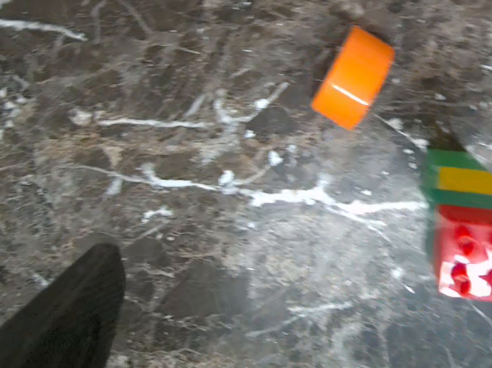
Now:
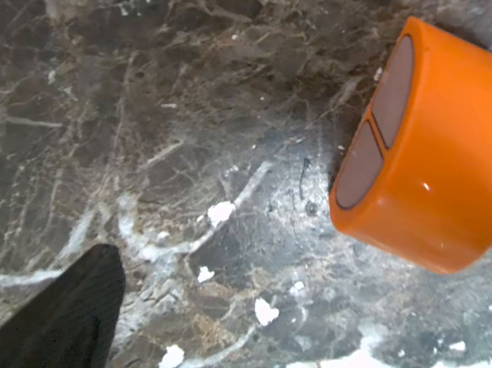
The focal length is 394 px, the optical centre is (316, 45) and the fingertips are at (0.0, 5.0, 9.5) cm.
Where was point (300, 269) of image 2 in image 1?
[294, 138]
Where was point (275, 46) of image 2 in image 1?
[296, 30]
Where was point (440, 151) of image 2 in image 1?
[350, 73]
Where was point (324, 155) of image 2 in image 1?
[310, 82]
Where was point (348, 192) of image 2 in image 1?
[318, 90]
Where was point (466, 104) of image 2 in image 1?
[363, 53]
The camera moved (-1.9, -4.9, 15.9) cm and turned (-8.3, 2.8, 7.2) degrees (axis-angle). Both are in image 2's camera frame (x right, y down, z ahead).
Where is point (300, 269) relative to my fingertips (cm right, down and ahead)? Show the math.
Match in image 1: (294, 138)
Lens distortion: small
With the camera's turn undone = (294, 138) rotated by (8.3, -2.8, -7.2) degrees = (283, 83)
Parallax in y = 83 - 269 = -186 px
Pixels from centre = 83 - 45 = 38 px
Depth = (focal length * move down - pixels from centre * move ahead) / parallax = (394 * (-4.9) - 38 * 15.9) / (-186) = (-1930.6 - 604.2) / (-186) = -2534.8 / (-186) = 13.6 cm
Right of the camera ≈ -0.5 cm
Down from the camera ≈ 7.3 cm
Offset = (right, down, depth) - fingertips = (-0.5, 7.3, 13.6) - (0.0, 5.0, 9.5) = (-0.5, 2.3, 4.1) cm
Between the fingers? no
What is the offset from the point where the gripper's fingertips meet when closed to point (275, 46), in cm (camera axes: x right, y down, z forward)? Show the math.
Match in image 1: (296, 30)
Lens distortion: small
With the camera's turn undone = (296, 30) rotated by (8.3, -2.8, -7.2) degrees = (271, -24)
Parallax in y = -24 - 46 = -70 px
Pixels from centre = -24 - 45 = -69 px
Depth = (focal length * move down - pixels from centre * move ahead) / parallax = (394 * (-4.9) - (-69) * 15.9) / (-70) = (-1930.6 - (-1097.1)) / (-70) = -833.5 / (-70) = 11.9 cm
Right of the camera = (x - centre x) * depth / focal length = (275 - 316) * 11.9 / 394 = -1.2 cm
Down from the camera = (y - centre y) * depth / focal length = (46 - 45) * 11.9 / 394 = 0.0 cm
Offset = (right, down, depth) - fingertips = (-1.2, 0.0, 11.9) - (0.0, 5.0, 9.5) = (-1.2, -5.0, 2.4) cm
Between the fingers? no
